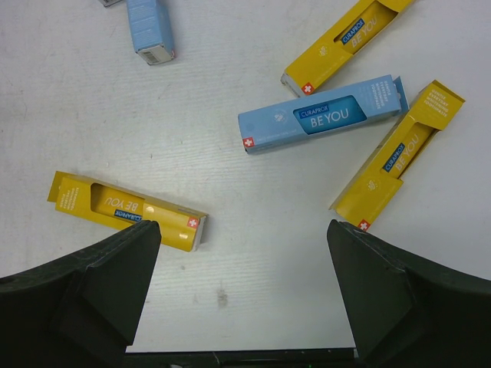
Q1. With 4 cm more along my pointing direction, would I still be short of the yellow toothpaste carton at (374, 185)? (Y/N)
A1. Y

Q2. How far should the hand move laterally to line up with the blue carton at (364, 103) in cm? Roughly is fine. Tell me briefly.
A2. Should be 12 cm right.

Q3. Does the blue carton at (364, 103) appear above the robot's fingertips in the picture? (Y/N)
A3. Y.

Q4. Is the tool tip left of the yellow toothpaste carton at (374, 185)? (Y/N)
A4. Y

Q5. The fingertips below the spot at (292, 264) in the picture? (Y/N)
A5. N.

